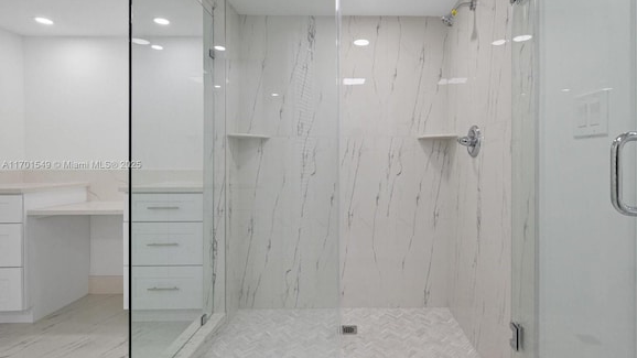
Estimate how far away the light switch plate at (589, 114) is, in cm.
109.8
